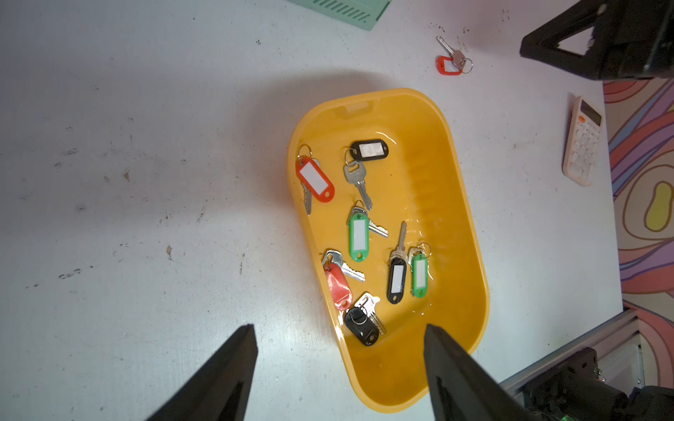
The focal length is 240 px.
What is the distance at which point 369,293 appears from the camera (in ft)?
0.836

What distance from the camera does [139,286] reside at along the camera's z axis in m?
0.182

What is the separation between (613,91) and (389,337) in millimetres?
702

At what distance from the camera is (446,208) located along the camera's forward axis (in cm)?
25.1

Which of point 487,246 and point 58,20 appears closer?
point 58,20

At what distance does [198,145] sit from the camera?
20.1 cm

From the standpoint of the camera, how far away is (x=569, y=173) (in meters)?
0.416

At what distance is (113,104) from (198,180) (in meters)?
0.078

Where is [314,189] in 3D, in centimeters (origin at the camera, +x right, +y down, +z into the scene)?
(-2.3, -1.7, 23.4)

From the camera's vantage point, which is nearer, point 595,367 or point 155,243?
point 155,243

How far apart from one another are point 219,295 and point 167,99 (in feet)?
0.523

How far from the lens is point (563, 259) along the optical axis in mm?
410

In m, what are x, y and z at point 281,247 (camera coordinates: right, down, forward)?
(-0.054, 0.036, 0.224)

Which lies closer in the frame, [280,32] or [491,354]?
[280,32]

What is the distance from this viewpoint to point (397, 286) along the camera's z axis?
0.877 feet

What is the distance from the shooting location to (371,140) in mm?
264

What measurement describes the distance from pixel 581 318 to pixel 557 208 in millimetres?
197

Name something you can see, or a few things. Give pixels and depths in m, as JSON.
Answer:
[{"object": "calculator", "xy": [582, 141], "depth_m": 0.426}, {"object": "tags", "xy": [314, 181], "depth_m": 0.234}, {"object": "keys", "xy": [359, 184], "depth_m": 0.255}, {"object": "yellow storage box", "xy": [451, 182], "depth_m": 0.237}]
